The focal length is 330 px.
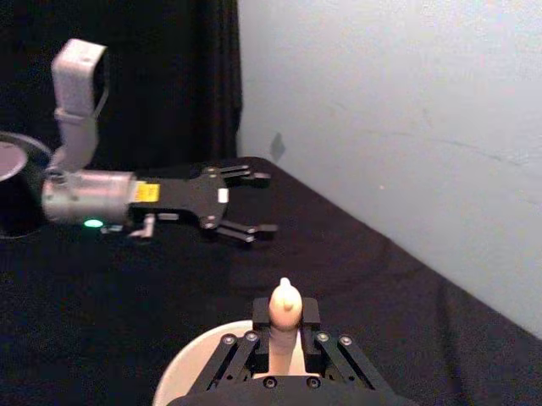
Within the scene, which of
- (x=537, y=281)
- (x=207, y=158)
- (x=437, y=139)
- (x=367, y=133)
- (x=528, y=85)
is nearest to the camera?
(x=528, y=85)

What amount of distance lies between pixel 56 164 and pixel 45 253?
227 millimetres

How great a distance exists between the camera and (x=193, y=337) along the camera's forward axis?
0.345 metres

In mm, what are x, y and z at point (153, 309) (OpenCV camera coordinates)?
(-131, 120, 377)

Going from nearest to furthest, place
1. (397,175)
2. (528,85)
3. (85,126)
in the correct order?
(85,126), (528,85), (397,175)

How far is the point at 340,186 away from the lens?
0.631 m

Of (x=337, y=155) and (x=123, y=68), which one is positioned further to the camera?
(x=123, y=68)

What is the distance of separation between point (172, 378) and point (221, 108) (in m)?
0.792

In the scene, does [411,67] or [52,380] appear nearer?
[52,380]

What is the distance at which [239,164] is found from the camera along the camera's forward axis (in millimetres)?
828

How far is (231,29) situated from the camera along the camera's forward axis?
85.4 centimetres

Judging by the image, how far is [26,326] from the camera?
337 millimetres

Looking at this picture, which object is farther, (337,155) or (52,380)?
(337,155)

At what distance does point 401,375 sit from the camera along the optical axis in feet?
1.040

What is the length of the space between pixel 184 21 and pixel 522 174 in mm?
811

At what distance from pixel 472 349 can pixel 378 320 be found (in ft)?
0.318

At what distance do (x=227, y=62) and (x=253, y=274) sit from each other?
644mm

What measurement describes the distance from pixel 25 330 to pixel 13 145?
7.25 inches

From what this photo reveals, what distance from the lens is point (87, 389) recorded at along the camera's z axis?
0.930 feet

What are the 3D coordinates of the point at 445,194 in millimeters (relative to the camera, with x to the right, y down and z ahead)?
(235, -12, 444)

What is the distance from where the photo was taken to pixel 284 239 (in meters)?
0.526

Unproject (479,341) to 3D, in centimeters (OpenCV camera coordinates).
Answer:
(22.7, 14.9, 35.7)

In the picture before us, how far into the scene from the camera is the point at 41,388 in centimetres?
28.0
